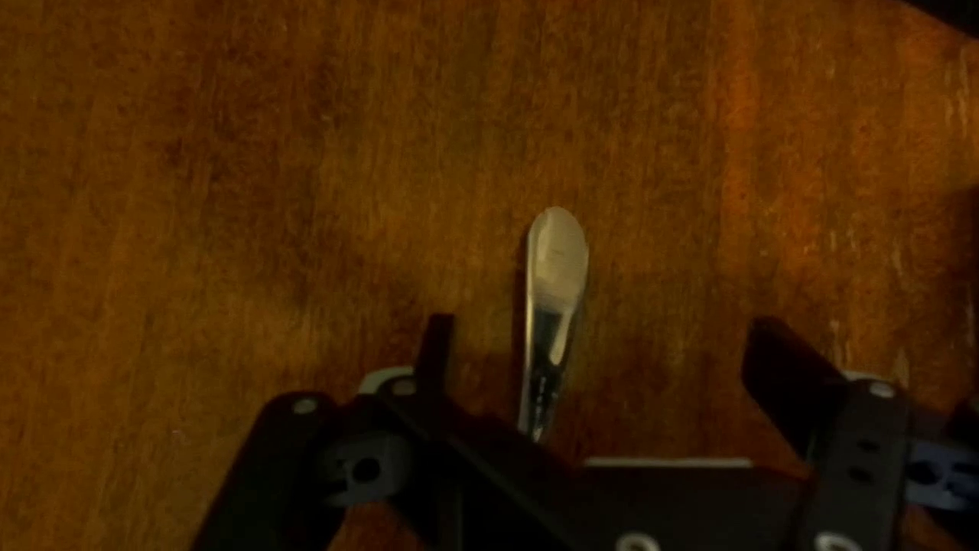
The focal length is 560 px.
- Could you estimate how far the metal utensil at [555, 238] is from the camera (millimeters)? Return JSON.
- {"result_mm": 183}
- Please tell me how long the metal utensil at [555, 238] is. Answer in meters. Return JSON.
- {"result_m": 0.070}
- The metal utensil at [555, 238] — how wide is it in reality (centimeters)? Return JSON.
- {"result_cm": 1.6}
